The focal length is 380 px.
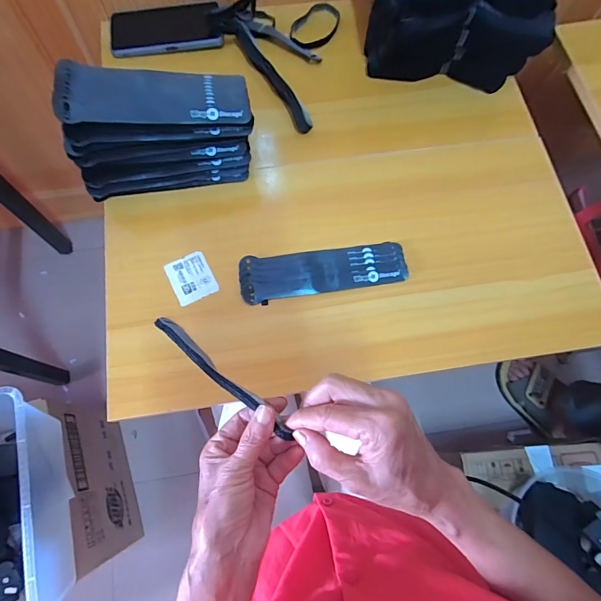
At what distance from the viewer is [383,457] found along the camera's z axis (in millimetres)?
241

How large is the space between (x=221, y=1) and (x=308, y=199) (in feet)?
1.16

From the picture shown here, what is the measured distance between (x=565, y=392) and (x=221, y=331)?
73.7 cm

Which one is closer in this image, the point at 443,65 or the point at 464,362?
the point at 464,362

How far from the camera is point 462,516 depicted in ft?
0.84

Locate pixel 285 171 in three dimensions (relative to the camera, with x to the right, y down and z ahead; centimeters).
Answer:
(-2.2, -17.4, 52.8)

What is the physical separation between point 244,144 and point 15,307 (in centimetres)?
84.2

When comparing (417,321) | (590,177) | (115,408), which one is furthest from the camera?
(590,177)

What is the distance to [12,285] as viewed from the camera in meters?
0.99

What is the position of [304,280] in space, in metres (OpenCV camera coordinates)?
(0.005, -0.023, 0.468)

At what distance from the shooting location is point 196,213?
50.9 cm

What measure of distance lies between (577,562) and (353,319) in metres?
0.57

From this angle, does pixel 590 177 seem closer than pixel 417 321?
No

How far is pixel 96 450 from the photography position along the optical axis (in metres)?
0.72

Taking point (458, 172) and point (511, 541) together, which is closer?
point (511, 541)

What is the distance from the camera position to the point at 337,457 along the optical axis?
0.25 metres

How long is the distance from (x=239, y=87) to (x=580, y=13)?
0.68 meters

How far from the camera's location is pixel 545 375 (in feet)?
2.95

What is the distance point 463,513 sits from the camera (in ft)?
0.84

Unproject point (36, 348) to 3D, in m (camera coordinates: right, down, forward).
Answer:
(-0.643, 0.118, 0.903)

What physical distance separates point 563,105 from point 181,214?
2.525 ft

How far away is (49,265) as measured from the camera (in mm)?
988

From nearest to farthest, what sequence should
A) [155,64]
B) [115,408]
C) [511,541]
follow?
[511,541]
[115,408]
[155,64]
